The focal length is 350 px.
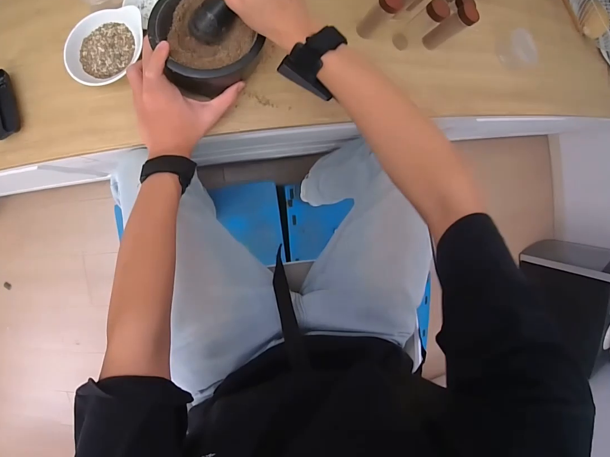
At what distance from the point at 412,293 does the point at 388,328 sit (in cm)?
7.0

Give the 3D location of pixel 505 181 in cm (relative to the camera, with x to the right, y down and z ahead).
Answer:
(96.2, -18.7, 142.2)

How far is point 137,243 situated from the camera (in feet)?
0.94

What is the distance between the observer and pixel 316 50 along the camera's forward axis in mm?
299

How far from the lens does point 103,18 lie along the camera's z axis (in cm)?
33.2

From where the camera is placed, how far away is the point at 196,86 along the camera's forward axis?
0.37m

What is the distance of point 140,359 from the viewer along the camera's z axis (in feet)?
0.80

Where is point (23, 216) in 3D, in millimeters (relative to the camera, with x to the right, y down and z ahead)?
(-1053, -19, 986)

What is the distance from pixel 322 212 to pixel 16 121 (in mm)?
836

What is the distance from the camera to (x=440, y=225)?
30.6cm

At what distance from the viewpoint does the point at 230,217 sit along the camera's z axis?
1063 millimetres

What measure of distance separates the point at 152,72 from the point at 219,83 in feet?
0.28

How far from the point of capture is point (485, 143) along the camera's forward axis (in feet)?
4.06

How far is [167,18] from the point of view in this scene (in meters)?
0.33

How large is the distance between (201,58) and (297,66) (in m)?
0.12

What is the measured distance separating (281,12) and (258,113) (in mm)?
179

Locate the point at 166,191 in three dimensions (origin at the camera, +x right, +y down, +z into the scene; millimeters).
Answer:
(-144, -38, 340)
